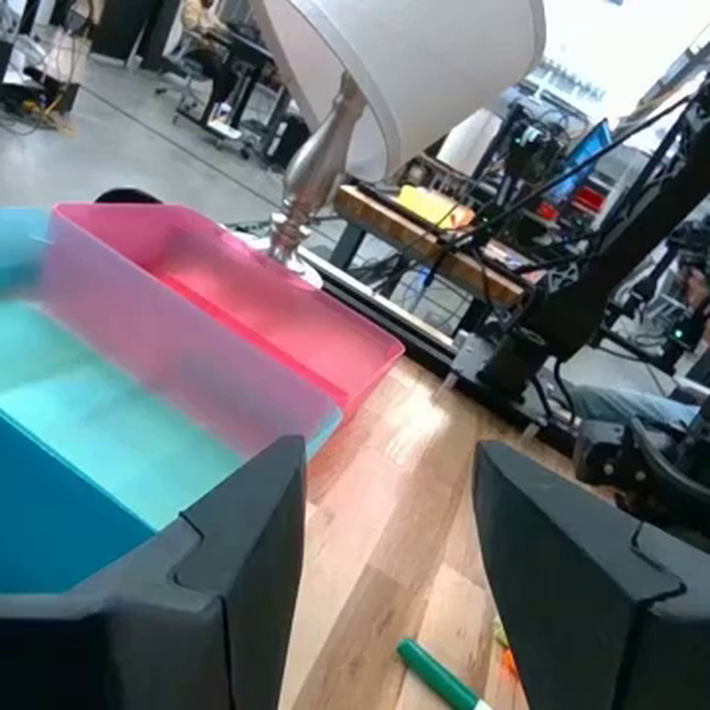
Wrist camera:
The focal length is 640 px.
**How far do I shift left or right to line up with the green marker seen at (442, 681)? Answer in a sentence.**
Laterally, the green marker seen at (442, 681) lies away from the gripper tips by 4.0 centimetres to the right.

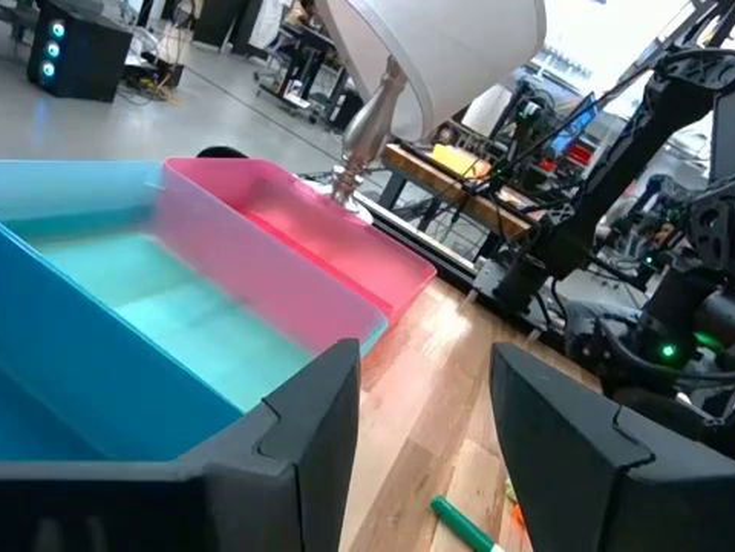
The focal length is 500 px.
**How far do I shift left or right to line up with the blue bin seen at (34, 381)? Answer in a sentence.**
Laterally, the blue bin seen at (34, 381) lies away from the gripper tips by 19.8 centimetres to the left.

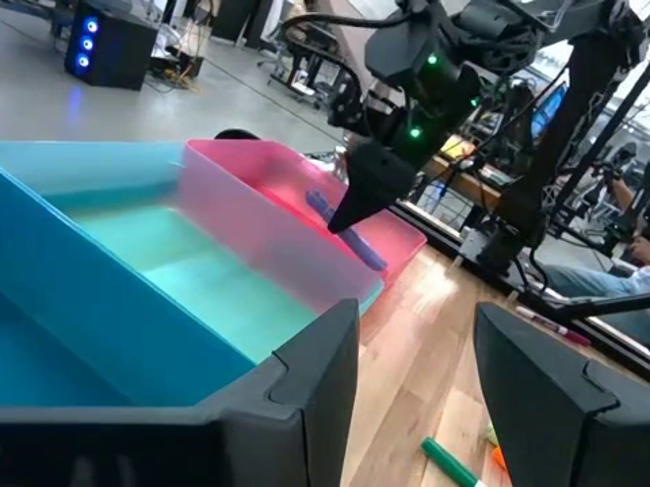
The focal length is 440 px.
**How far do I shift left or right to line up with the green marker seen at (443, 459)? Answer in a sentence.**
Laterally, the green marker seen at (443, 459) lies away from the gripper tips by 3.3 centimetres to the right.

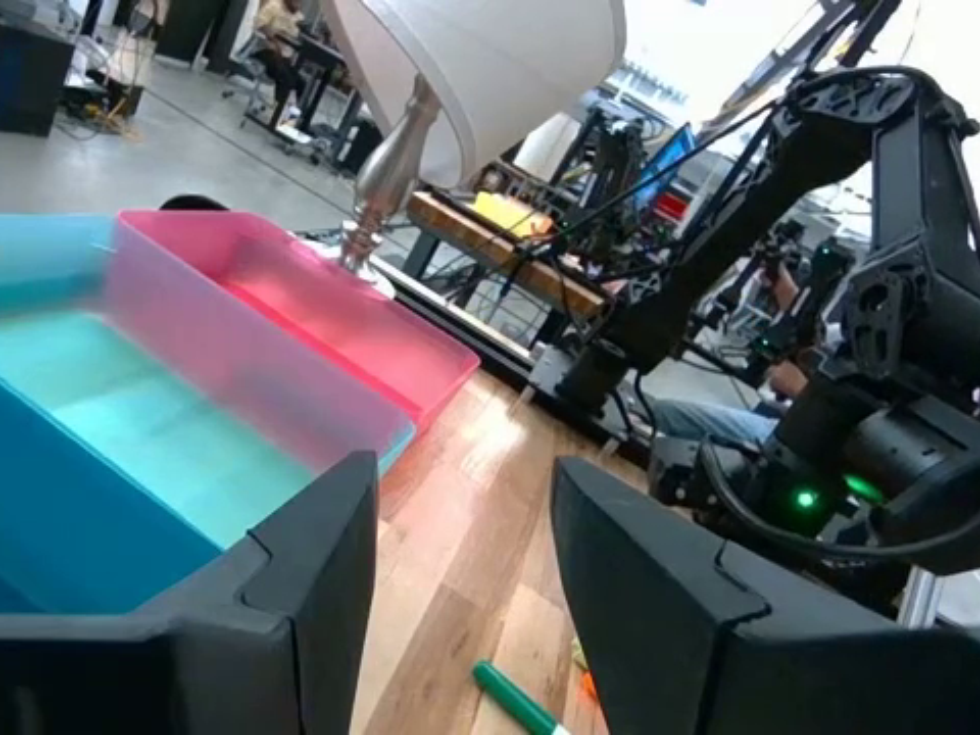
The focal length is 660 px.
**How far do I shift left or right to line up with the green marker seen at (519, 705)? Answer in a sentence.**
Laterally, the green marker seen at (519, 705) lies away from the gripper tips by 4.0 centimetres to the right.

